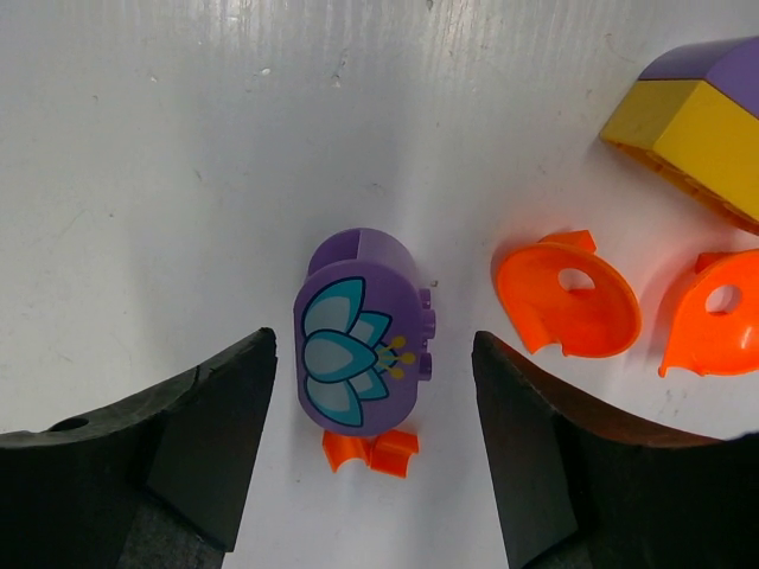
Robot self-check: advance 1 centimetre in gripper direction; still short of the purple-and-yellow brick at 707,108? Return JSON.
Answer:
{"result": true}
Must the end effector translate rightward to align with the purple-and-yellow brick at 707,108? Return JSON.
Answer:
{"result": true}
